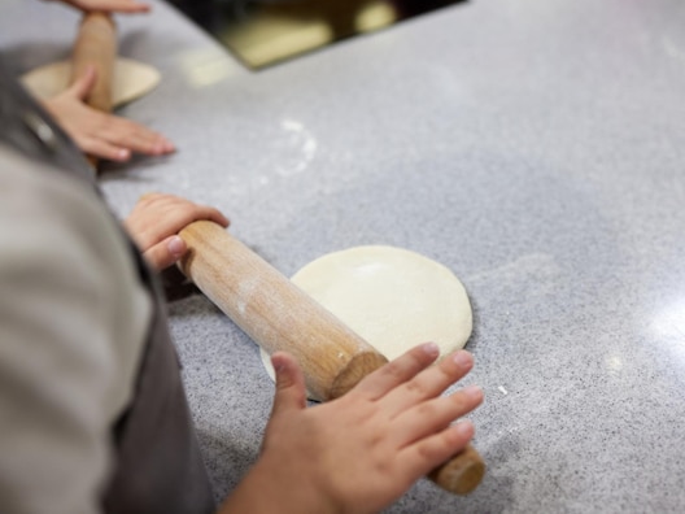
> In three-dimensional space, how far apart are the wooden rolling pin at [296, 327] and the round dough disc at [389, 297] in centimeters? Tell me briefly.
About 11.5cm.
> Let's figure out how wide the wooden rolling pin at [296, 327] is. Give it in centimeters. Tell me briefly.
About 4.4cm, judging by the image.
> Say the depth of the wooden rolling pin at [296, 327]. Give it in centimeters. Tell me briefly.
76.5cm from the camera.
